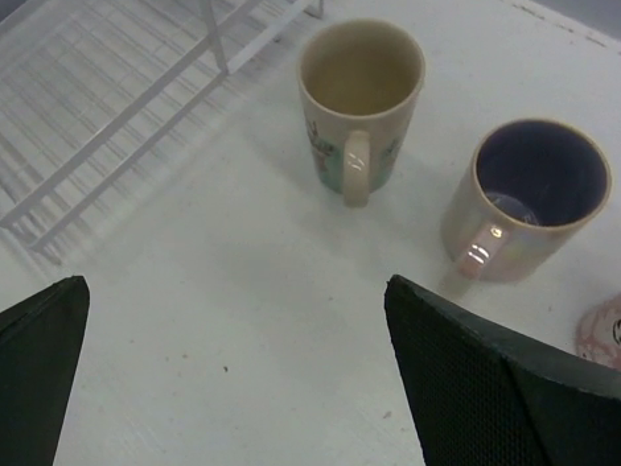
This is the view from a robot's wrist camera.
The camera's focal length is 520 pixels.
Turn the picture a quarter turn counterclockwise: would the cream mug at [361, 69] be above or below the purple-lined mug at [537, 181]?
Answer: Below
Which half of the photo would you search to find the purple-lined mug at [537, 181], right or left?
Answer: Right
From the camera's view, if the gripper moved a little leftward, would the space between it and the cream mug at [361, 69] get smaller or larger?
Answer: Larger
